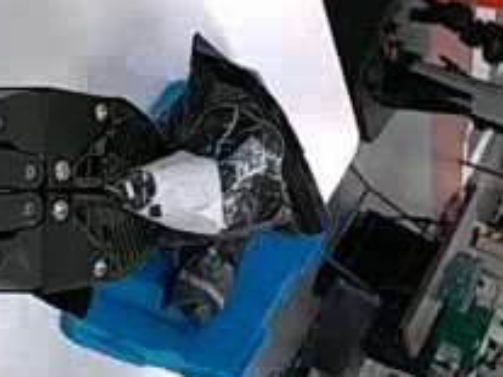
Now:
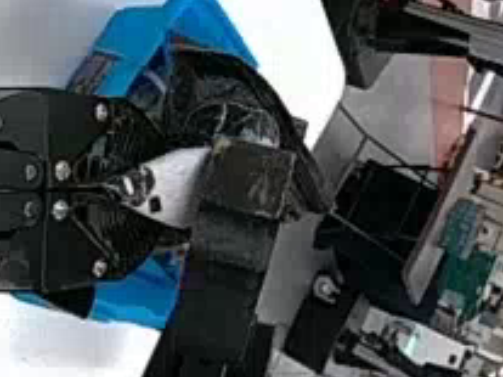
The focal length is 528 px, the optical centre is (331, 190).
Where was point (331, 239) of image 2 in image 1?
[331, 286]
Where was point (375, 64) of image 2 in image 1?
[380, 118]
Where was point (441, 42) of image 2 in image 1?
[443, 101]
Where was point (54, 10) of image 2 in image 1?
[122, 82]
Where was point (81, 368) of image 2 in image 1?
out of view
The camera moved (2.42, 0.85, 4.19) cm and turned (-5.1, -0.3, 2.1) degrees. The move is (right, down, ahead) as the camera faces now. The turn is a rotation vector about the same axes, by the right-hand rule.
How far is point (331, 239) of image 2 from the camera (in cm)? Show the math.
In image 1: (331, 286)
Lens distortion: small
Without the rotation = (331, 286) rotated by (5.1, 0.3, -2.1) degrees = (336, 238)
Shift in x = 336 − 331 = 5 px, too small to triangulate
Depth ≈ 303.5 cm
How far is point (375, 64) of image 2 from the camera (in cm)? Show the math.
In image 1: (380, 118)
Lens distortion: small
Without the rotation = (380, 118) rotated by (5.1, 0.3, -2.1) degrees = (380, 68)
Shift in x = 380 − 375 = 5 px, too small to triangulate
Depth ≈ 204.1 cm
